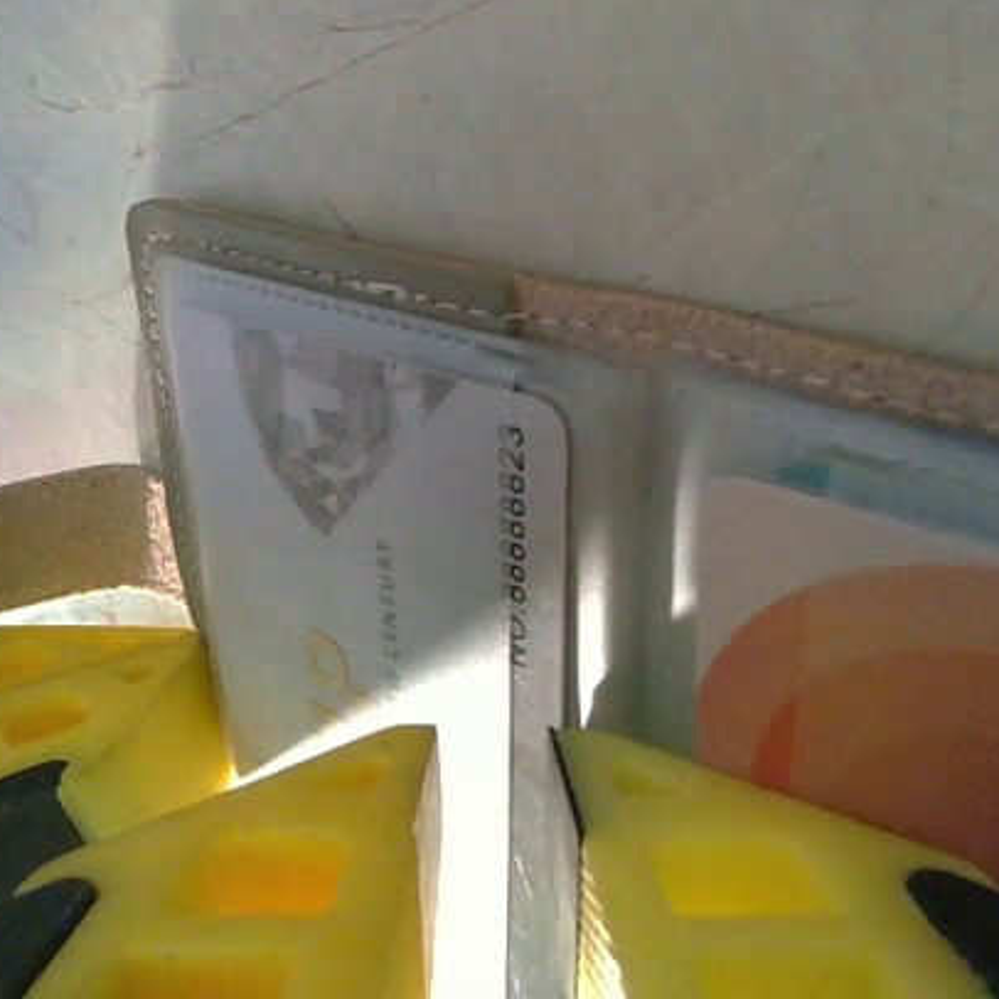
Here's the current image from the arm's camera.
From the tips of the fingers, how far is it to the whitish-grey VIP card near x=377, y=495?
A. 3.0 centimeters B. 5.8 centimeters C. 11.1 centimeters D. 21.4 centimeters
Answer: A
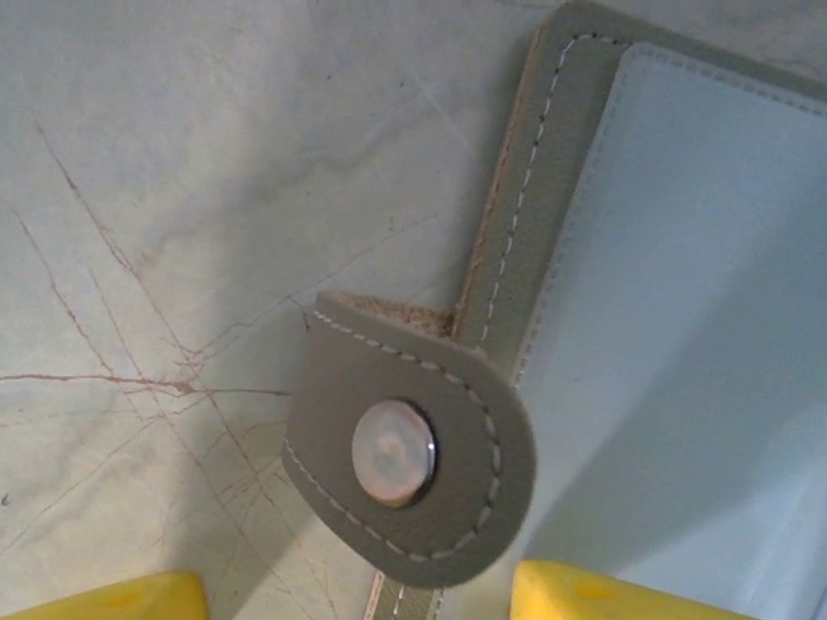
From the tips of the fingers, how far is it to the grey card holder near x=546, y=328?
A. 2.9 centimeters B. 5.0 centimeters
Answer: B
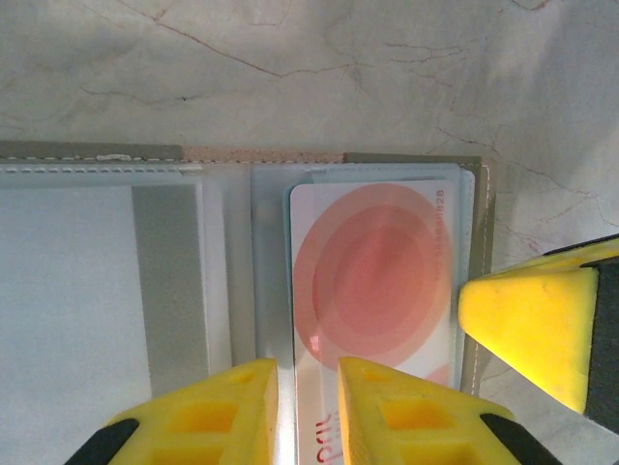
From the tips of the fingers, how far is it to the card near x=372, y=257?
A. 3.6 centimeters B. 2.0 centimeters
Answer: A
